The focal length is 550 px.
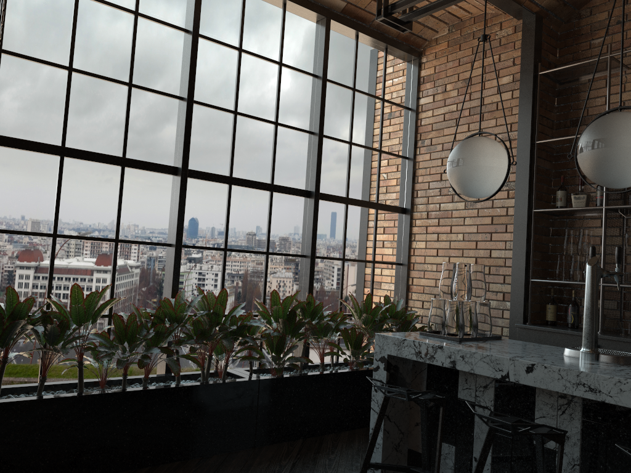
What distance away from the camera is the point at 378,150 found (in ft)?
17.2

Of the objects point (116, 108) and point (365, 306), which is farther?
point (365, 306)

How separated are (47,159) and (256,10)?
6.71 ft

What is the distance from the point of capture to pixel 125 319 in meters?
3.72

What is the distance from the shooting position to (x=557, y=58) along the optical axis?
15.8 feet

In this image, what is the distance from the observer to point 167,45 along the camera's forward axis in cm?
393

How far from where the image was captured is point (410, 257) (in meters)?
5.41

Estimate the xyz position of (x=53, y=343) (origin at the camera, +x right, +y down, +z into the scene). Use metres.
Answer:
(-1.43, 0.58, 2.99)

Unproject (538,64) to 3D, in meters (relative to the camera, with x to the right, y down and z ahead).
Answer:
(1.86, -1.43, 4.56)

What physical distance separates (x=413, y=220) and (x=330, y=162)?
111cm

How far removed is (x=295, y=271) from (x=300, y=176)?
81 cm

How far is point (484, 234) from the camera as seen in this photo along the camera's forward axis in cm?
479

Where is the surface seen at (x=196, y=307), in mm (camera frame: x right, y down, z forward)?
(-885, 524, 4056)

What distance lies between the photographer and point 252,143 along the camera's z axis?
4.37m

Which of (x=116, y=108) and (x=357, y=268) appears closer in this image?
(x=116, y=108)

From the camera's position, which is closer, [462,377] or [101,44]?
[462,377]

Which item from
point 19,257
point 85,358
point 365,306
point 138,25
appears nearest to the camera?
point 19,257

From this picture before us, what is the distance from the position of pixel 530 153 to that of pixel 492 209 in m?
0.56

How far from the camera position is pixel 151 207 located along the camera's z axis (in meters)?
3.85

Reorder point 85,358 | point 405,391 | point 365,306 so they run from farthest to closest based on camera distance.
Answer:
point 365,306, point 85,358, point 405,391

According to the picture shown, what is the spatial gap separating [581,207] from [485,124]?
116 centimetres

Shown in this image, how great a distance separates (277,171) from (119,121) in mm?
1329

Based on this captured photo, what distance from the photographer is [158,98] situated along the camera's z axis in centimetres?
388
